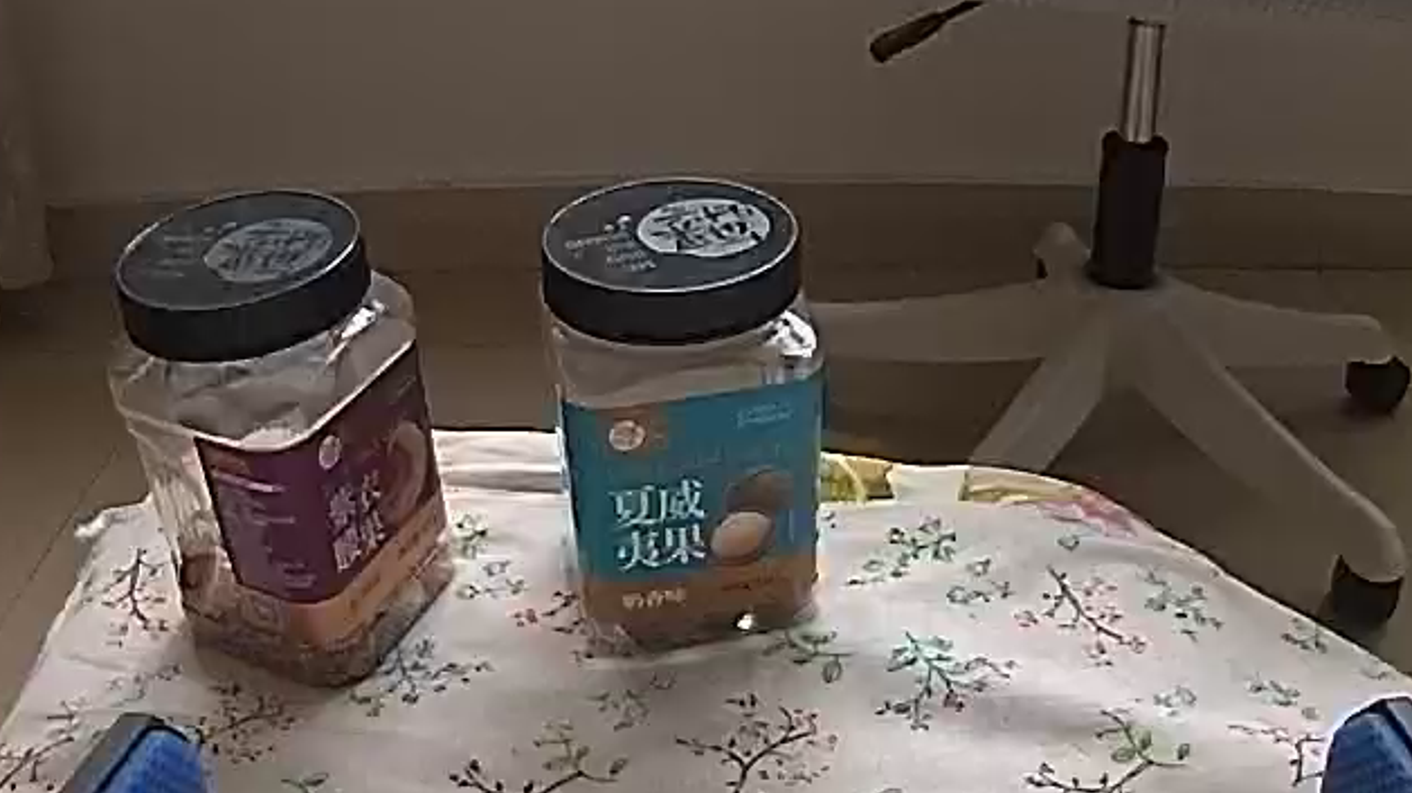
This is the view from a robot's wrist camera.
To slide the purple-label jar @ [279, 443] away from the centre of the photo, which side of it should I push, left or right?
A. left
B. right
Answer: B
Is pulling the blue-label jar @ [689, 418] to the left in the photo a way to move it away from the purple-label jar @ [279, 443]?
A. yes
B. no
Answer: B
